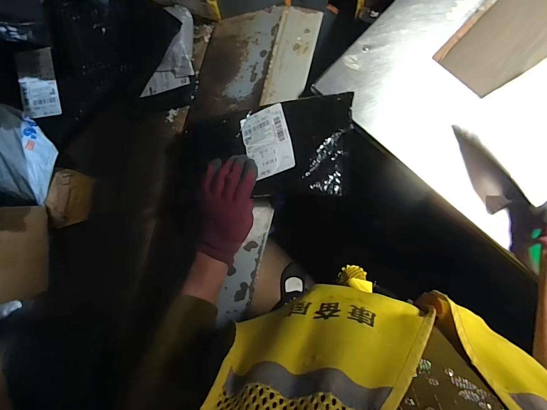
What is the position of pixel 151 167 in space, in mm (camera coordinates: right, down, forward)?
(-249, -76, 677)

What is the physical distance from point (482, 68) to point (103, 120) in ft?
2.287

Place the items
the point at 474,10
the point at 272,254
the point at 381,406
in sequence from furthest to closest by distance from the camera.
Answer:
the point at 272,254
the point at 474,10
the point at 381,406

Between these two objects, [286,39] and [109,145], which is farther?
[109,145]

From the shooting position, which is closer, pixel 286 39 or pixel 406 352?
pixel 406 352

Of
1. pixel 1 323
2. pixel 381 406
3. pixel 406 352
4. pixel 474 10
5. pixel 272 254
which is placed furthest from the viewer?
pixel 272 254

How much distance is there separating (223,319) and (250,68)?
17.30 inches

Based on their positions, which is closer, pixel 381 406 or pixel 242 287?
pixel 381 406

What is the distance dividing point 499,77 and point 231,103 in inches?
17.66

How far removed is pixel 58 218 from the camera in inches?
23.75

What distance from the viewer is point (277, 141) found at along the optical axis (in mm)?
502

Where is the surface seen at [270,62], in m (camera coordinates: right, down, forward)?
(-0.006, -0.252, 0.586)

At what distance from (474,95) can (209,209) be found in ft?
1.440

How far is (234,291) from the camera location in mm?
531

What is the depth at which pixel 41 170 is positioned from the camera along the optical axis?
0.578 meters

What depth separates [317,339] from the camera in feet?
0.990

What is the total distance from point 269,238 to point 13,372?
911mm

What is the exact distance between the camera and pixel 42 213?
578 millimetres

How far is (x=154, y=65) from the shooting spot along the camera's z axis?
2.154 feet

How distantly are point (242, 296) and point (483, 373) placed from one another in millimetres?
341

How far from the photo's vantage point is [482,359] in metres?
0.284

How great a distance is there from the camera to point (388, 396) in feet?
0.811

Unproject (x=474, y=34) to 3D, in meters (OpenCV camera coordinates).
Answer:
(0.337, -0.288, 0.558)
